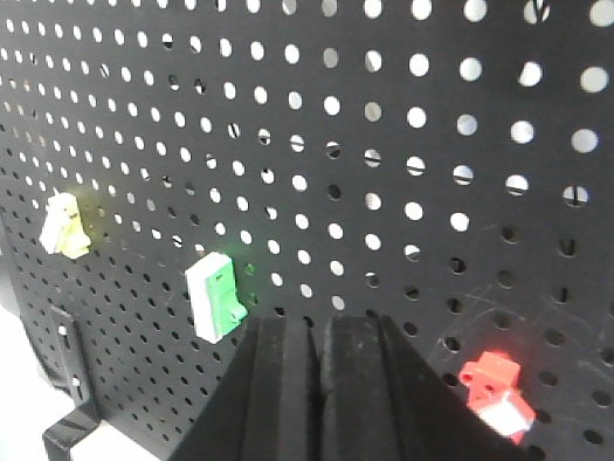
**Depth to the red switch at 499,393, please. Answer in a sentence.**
It's roughly 193 millimeters from the lens.

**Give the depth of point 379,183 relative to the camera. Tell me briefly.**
Estimated at 202 millimeters.

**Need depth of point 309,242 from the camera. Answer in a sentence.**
It's roughly 234 millimeters from the lens.

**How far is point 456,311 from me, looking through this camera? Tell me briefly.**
205 millimeters.

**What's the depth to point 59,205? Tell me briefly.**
About 326 millimeters.

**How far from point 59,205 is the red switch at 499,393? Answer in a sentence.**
It comes to 250 millimeters.

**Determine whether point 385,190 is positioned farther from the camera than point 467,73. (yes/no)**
yes

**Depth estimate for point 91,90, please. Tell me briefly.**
Somewhere near 283 millimeters.

